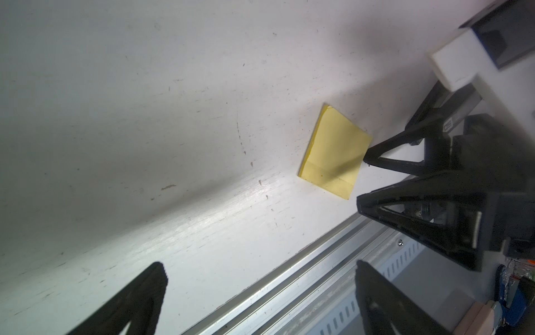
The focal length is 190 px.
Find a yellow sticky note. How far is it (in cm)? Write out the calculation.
Location: (338, 144)
Edge pixels: (322, 187), (348, 119)
Span in the image = √((348 − 322)² + (187 − 119)²) = 73 px
True span ≈ 7.8 cm
Distance = focal length × true span / span in the image = 190 × 7.8 / 73 = 20.3 cm
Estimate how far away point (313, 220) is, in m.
0.212
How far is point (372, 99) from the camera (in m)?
0.229
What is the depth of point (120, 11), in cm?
12.2
